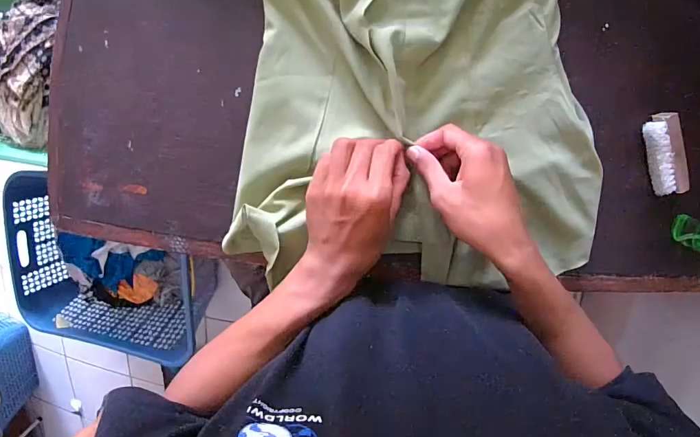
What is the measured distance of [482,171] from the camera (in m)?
0.351

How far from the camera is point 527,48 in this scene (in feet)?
1.289

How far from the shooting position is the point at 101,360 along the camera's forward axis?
1251mm

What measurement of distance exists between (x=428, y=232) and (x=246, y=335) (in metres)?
0.213

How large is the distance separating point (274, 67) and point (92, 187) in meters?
0.275

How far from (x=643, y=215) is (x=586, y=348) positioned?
20.0 centimetres

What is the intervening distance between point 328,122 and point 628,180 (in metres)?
0.360

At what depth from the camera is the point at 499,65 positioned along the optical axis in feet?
1.319

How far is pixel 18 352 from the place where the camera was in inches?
45.20

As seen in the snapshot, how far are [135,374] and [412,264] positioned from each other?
3.967 feet

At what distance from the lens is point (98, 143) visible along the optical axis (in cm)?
43.7

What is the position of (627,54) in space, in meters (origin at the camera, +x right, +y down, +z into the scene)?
(0.325, -0.182, 0.386)

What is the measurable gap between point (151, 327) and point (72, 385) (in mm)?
767

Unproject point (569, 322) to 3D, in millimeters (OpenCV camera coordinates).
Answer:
(209, 103, 356)

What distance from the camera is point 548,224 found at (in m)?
0.435

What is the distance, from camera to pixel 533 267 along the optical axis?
35.2 cm

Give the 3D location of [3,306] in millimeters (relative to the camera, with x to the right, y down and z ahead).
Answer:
(-1343, 380, 1213)

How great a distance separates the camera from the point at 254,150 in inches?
16.48
